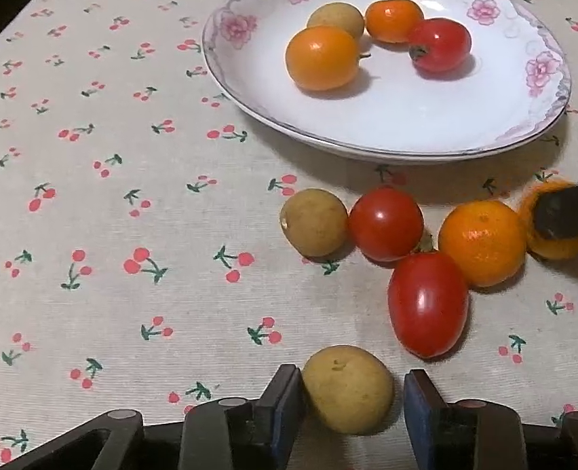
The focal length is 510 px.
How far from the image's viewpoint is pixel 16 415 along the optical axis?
16.6 centimetres

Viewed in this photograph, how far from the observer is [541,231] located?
174mm

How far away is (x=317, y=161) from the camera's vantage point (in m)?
0.233

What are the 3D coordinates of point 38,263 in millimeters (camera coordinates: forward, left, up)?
(204, 111, -11)

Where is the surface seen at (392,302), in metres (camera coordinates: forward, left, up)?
(0.174, -0.036, -0.024)

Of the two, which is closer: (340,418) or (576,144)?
(340,418)

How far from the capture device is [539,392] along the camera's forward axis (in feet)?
0.549

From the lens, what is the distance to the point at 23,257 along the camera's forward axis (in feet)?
0.674

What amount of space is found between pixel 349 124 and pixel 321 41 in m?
0.043

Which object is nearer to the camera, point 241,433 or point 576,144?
point 241,433

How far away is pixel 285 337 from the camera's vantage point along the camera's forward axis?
0.607 feet

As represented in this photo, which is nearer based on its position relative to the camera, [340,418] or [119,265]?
[340,418]

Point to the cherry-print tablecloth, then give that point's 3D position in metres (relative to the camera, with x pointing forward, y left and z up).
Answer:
(20, 214), at (0.219, 0.129, 0.011)

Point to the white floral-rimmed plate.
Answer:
(414, 125)

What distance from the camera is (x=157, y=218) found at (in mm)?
216

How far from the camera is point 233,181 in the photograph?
0.744 feet

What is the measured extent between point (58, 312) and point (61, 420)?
0.045 meters

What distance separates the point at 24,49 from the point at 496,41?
0.311m

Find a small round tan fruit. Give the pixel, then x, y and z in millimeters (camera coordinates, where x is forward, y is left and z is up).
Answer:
(349, 390), at (144, -17, -46)

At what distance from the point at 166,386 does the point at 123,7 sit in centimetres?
27.9
